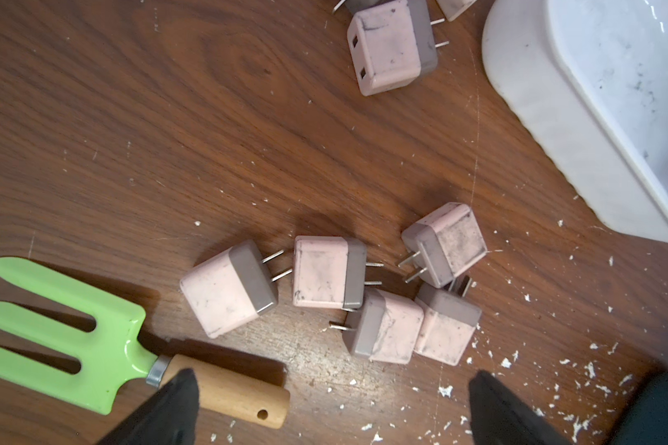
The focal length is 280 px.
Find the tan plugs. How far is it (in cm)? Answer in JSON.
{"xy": [332, 288], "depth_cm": 17.6}
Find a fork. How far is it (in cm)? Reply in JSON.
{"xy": [61, 335], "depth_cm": 16.2}
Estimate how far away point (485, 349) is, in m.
0.239
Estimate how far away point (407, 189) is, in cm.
20.8
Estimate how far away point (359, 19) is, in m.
0.160
